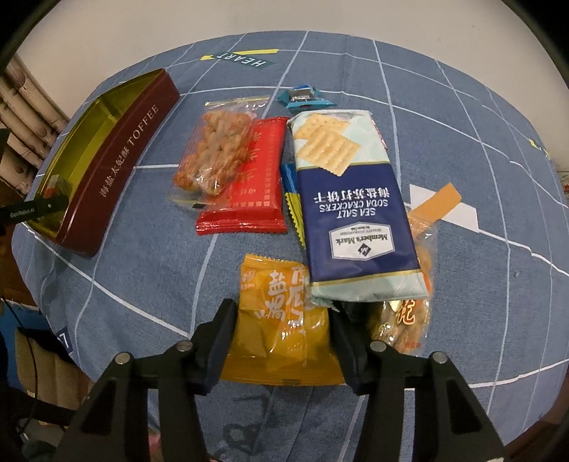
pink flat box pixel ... Not in frame.
red packet (x, y) ... (x=256, y=185)
orange snack packet position in the image ... (x=281, y=320)
closer to viewer pixel (x=335, y=99) vs pixel (x=221, y=363) ... Pixel (x=221, y=363).
